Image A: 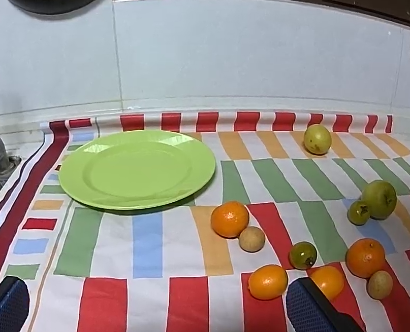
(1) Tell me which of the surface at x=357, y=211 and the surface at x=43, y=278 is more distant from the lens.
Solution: the surface at x=357, y=211
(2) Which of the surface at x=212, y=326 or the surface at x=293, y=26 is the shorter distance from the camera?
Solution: the surface at x=212, y=326
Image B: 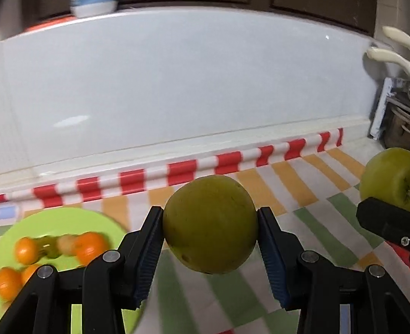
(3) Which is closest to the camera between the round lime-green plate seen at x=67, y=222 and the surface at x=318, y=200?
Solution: the round lime-green plate seen at x=67, y=222
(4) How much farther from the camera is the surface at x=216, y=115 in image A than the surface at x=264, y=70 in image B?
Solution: 236 mm
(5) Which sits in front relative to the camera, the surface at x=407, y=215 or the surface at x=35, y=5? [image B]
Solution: the surface at x=407, y=215
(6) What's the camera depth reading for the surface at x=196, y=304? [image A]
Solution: 253 mm
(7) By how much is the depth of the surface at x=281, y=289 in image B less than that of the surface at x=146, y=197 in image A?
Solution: 308 mm
